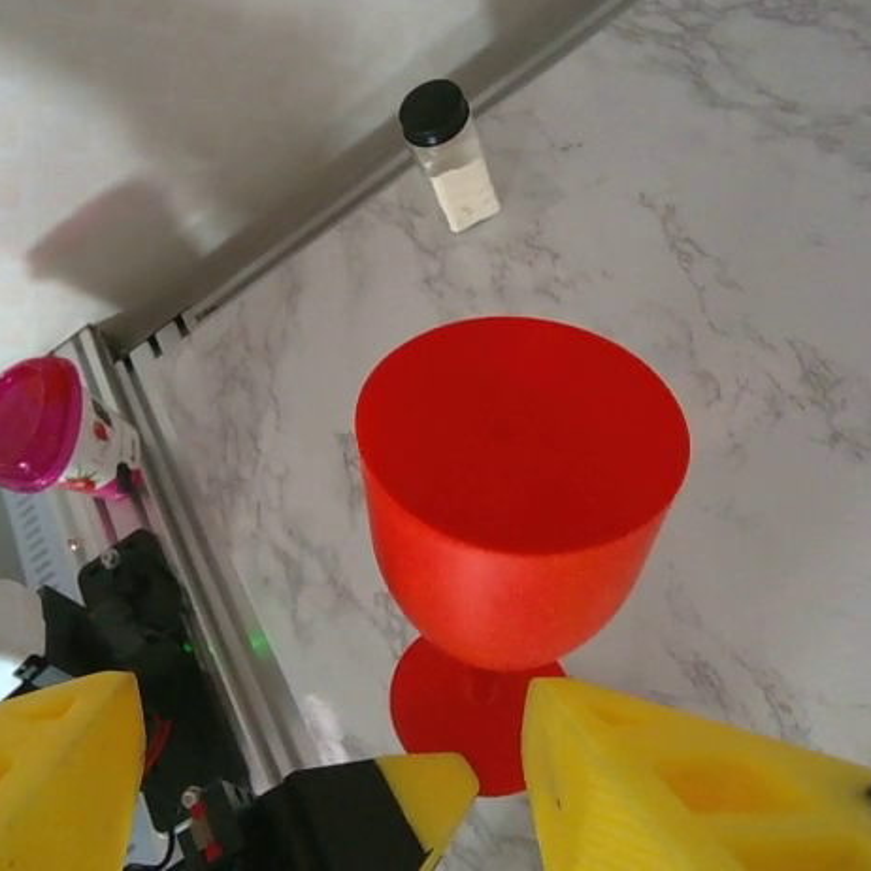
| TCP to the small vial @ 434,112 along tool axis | 43.5 centimetres |
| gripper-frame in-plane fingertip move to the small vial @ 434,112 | right by 6.2 centimetres and up by 5.7 centimetres |
